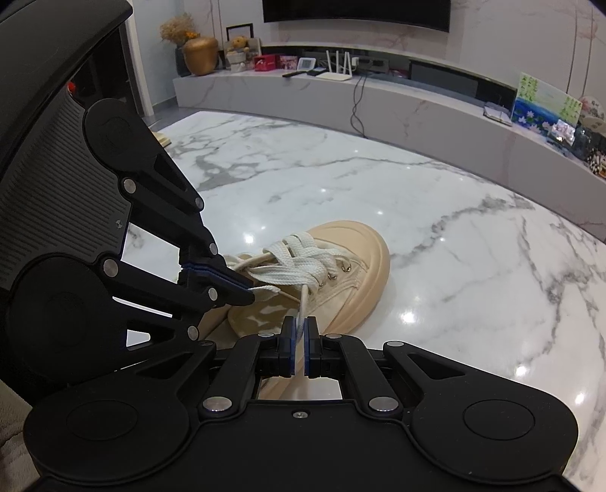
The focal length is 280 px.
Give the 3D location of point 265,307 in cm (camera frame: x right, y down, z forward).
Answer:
(-2.8, 4.3, 22.7)

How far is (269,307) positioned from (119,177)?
0.503 feet

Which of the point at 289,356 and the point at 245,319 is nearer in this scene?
the point at 289,356

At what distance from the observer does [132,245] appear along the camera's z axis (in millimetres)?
360

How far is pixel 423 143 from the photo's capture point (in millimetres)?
1330

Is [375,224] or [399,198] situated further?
[399,198]

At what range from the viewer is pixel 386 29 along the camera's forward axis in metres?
1.190

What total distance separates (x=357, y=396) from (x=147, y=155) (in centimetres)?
13.7

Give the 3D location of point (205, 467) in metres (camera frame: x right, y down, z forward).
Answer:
(-0.017, 0.037, 0.038)

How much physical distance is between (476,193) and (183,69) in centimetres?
267.9

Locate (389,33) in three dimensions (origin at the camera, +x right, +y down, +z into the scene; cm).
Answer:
(51.1, -127.1, 119.8)

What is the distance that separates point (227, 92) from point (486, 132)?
5.905 feet

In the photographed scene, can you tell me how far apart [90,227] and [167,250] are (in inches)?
11.04

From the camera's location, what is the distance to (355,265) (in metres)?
0.234

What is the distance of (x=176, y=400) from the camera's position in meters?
0.055

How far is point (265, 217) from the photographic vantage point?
383 mm

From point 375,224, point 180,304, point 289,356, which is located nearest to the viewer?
point 289,356

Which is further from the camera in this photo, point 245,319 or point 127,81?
point 127,81

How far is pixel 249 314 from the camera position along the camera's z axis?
0.744 feet

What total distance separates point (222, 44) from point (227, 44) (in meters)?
0.100

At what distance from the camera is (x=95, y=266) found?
0.283 ft

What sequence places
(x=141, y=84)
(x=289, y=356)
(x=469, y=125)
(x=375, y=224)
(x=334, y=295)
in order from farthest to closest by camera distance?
(x=141, y=84) → (x=469, y=125) → (x=375, y=224) → (x=334, y=295) → (x=289, y=356)

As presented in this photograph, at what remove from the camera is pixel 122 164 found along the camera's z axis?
0.106 m
